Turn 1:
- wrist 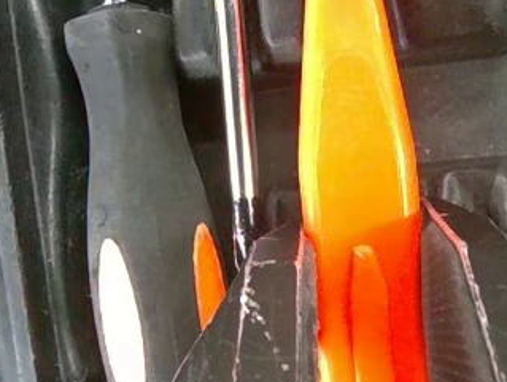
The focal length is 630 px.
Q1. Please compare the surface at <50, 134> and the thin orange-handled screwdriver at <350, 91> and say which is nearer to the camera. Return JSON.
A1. {"result": "thin orange-handled screwdriver at <350, 91>"}

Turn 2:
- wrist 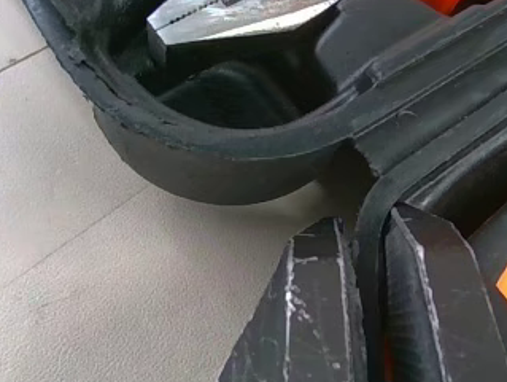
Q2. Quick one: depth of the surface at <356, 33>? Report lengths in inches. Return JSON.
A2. {"result_in": 4}

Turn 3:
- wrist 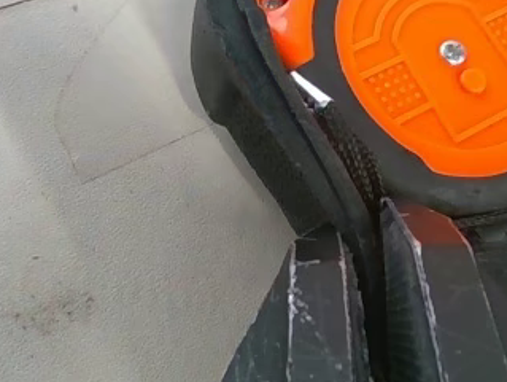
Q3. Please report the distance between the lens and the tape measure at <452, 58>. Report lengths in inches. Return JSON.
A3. {"result_in": 4}

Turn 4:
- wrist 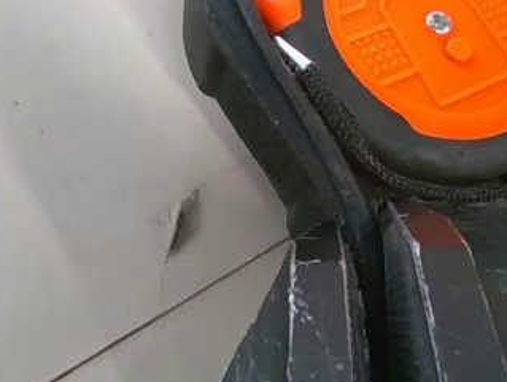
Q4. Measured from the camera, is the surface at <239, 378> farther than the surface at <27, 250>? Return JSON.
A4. {"result": false}

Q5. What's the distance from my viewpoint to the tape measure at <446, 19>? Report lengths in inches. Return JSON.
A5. {"result_in": 4}

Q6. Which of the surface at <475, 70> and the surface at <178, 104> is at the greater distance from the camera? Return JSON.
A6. {"result": "surface at <178, 104>"}

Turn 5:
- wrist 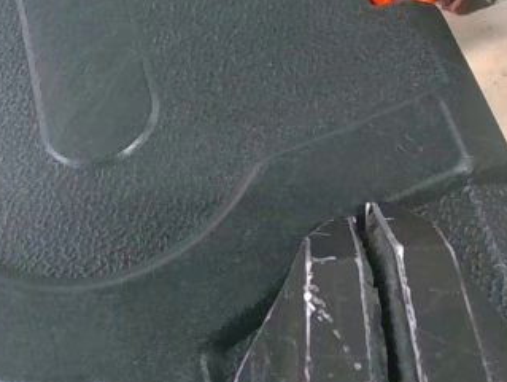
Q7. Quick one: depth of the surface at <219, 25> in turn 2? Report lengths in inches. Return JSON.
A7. {"result_in": 4}

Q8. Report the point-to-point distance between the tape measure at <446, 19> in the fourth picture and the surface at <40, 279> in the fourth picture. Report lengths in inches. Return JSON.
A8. {"result_in": 3}

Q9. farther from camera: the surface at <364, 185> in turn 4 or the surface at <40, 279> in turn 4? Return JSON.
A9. {"result": "surface at <40, 279> in turn 4"}

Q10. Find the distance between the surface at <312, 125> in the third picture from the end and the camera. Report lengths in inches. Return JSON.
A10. {"result_in": 3}

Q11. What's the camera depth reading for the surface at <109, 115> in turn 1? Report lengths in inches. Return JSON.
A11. {"result_in": 4}

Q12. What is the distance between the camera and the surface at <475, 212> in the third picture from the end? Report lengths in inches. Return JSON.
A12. {"result_in": 4}

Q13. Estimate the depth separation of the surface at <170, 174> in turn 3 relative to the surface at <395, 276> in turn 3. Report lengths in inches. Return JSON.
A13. {"result_in": 2}

